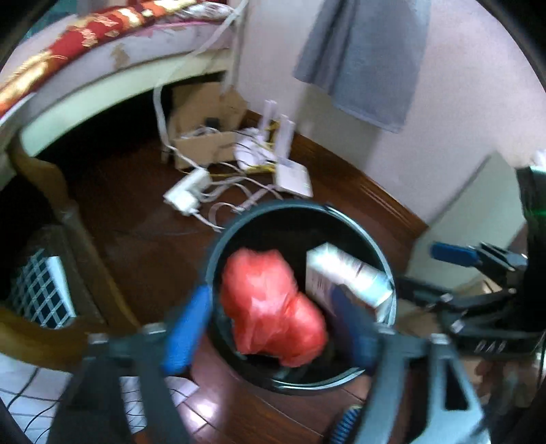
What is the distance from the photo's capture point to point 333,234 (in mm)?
307

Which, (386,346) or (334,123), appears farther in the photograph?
(334,123)

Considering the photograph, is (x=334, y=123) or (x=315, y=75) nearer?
(x=315, y=75)

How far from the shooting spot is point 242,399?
0.32 m

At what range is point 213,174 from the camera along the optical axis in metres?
0.63

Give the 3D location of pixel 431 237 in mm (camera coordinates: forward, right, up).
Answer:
(498, 516, -14)

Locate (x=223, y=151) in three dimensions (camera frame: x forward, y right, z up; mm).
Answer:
(628, -139, 264)

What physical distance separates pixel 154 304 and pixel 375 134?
29.96 inches

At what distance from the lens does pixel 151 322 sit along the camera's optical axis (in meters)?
0.38

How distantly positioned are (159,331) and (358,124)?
2.287 feet

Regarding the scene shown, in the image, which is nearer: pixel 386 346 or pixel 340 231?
pixel 386 346

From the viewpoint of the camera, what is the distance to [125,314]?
28.9 centimetres

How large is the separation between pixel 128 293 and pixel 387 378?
0.51 m

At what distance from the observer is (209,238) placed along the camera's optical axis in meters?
0.51

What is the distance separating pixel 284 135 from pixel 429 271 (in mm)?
582

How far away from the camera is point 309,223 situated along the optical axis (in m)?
0.31

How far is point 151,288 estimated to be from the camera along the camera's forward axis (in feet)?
1.37

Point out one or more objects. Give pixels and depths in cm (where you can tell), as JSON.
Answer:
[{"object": "black round bin", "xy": [300, 205], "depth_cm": 28.2}, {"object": "red plastic bag", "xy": [270, 307]}, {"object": "carton", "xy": [345, 277]}, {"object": "checked tablecloth", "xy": [41, 290]}, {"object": "pale cabinet", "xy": [478, 205]}]
